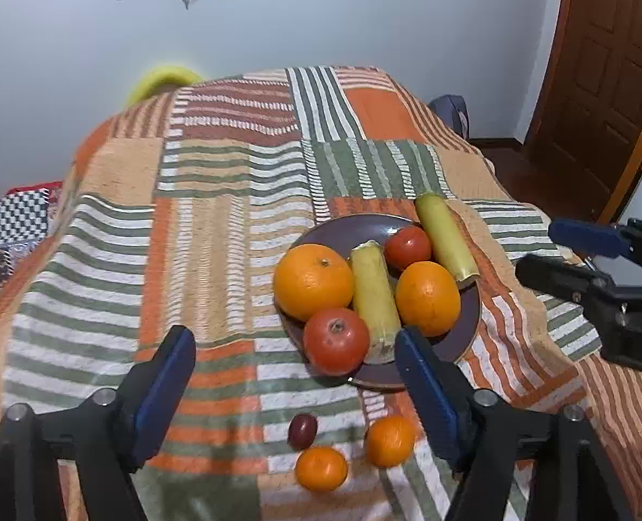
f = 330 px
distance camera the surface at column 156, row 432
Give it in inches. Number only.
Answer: 2.7
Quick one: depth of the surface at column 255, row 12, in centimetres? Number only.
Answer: 93.6
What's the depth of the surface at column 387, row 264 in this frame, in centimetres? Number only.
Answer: 32.4
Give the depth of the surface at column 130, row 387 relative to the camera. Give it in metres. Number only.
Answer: 0.073
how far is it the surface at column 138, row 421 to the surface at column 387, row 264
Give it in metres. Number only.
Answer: 0.283
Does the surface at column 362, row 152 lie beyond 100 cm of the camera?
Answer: no
